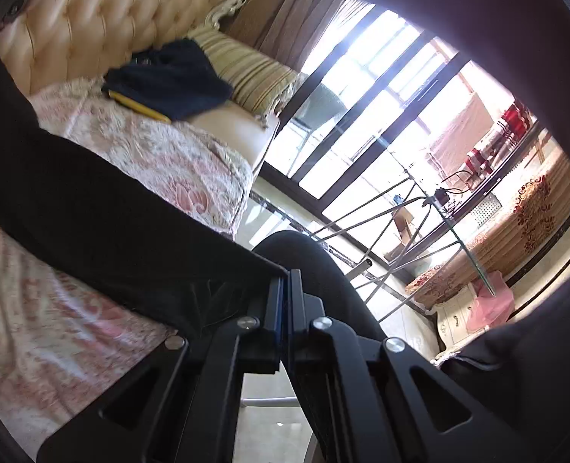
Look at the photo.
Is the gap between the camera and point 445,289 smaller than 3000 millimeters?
yep
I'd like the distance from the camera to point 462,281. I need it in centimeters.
159.8
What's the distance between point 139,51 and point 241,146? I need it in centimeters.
58.9
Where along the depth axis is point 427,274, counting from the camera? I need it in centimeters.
169.7
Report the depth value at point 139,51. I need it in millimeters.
523
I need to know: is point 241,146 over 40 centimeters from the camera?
yep
